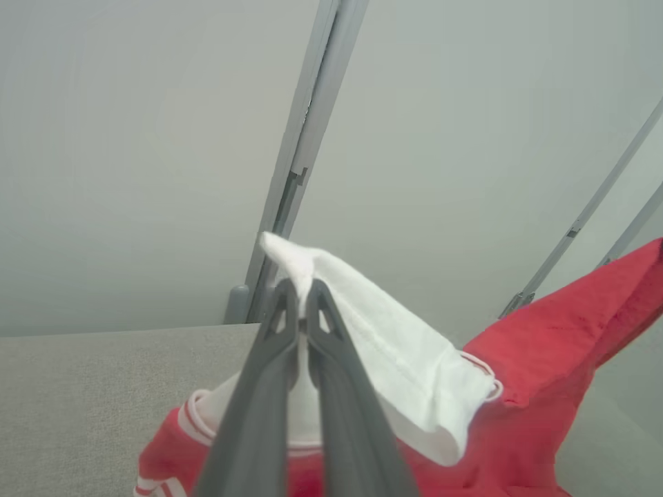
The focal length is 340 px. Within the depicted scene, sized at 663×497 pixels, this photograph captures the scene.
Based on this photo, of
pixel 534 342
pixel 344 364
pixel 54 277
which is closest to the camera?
pixel 344 364

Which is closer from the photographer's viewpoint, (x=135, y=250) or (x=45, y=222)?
(x=45, y=222)

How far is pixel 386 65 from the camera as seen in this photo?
0.513m

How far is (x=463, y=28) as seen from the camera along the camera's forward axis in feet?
1.753

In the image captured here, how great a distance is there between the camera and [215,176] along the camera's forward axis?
1.709ft

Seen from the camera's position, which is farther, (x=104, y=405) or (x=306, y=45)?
(x=306, y=45)

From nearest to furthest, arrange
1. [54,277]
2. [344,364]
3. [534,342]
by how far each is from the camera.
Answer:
1. [344,364]
2. [534,342]
3. [54,277]

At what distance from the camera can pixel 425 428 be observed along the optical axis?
0.117 m

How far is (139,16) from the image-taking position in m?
0.383

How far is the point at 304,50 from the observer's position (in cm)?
47.9

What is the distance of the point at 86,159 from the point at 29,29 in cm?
14.8

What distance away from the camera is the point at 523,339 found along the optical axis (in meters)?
0.242

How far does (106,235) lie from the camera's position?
480 mm

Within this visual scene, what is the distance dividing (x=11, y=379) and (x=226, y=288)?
1.292 feet

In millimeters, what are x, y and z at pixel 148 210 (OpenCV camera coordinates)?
(-275, -58, 493)

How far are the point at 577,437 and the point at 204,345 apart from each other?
1.658ft

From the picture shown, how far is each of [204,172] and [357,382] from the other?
504mm

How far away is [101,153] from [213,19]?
0.224m

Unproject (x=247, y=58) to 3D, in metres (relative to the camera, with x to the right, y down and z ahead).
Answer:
(-0.115, -0.262, 0.465)

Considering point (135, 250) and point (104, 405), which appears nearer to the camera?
point (104, 405)

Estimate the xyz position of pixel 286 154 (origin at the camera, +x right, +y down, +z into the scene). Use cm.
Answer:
(-7.0, -14.7, 53.6)

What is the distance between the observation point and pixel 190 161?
1.614ft

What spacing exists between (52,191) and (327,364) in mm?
511
